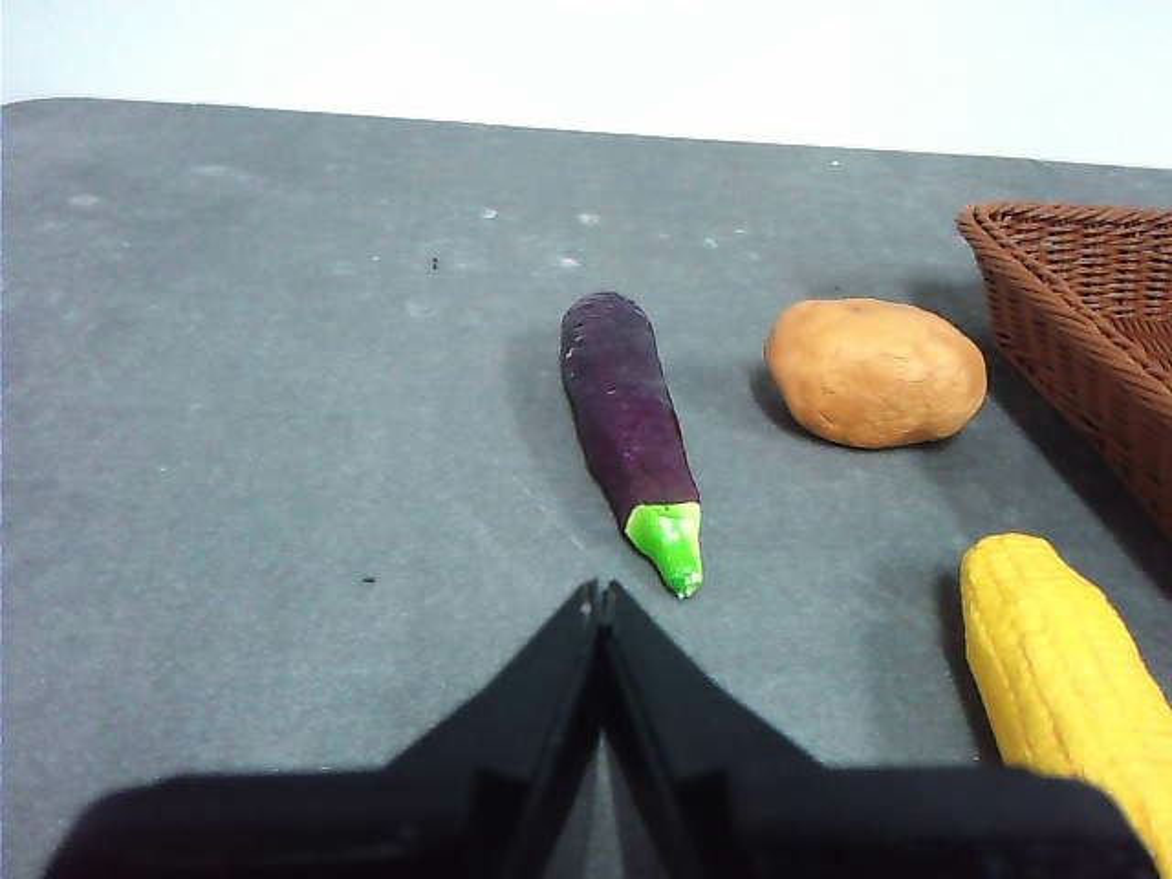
Find the depth of the potato @ (872, 372). Say it as you would aloud.
Answer:
thirty-three centimetres
In three-dimensional space, how far apart are the eggplant @ (627, 418) and the corn @ (1068, 687)? Say it as you would aloud.
Answer:
sixteen centimetres
Edge to edge, how wide is the eggplant @ (627, 418)? Say it as you would aloud.
Answer:
four centimetres
What's the camera's distance to the eggplant @ (627, 418)? Say it as you would aloud.
Answer:
thirty-one centimetres
